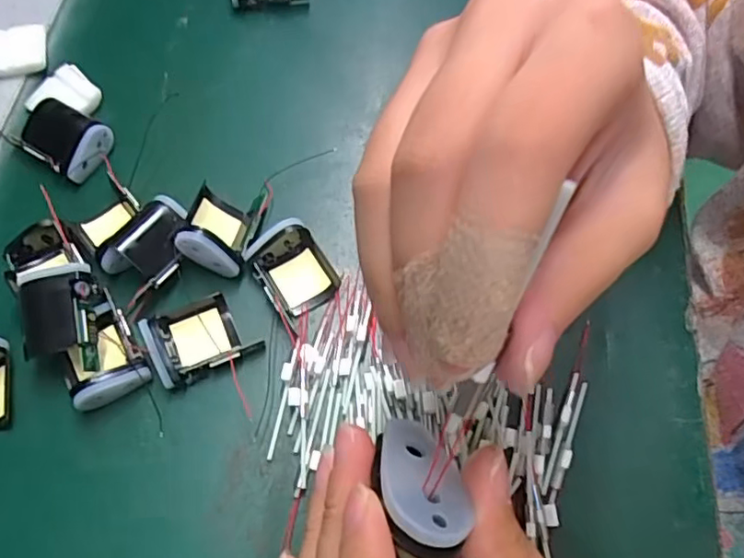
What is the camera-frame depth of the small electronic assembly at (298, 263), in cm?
30.8
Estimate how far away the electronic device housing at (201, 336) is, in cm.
29.3
